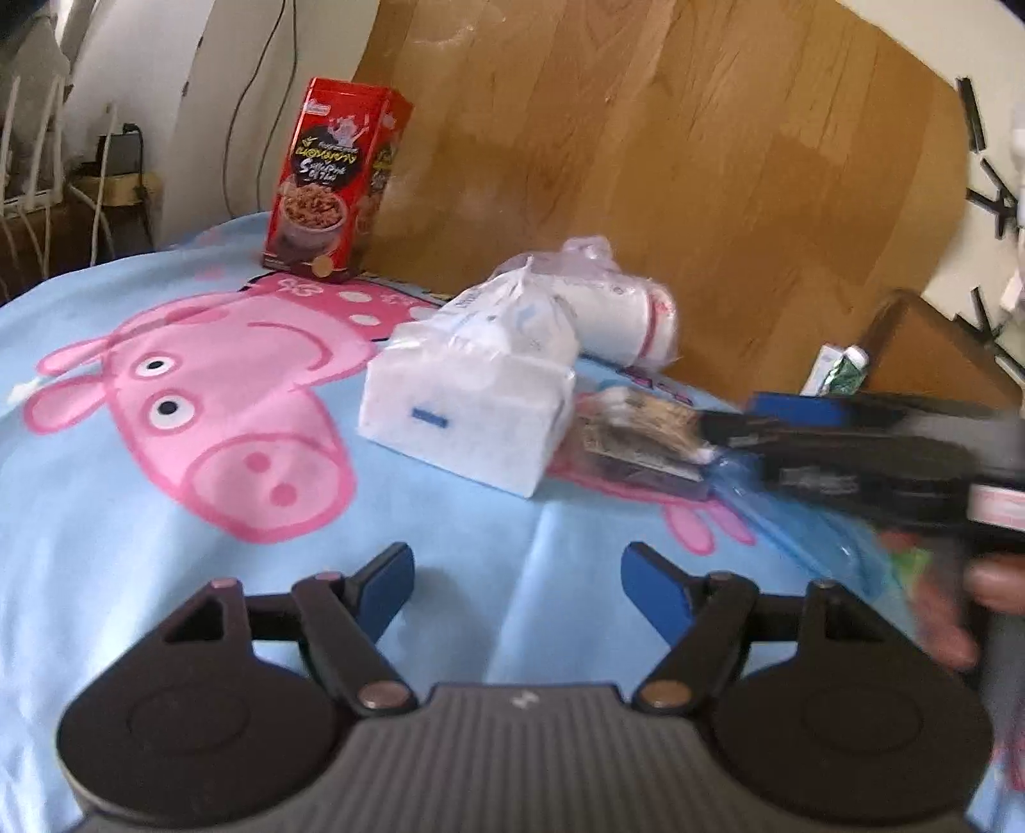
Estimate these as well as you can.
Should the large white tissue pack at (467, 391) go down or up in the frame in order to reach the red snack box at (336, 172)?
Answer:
up
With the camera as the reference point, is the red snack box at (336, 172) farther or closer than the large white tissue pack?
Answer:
farther
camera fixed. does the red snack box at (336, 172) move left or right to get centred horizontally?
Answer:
right
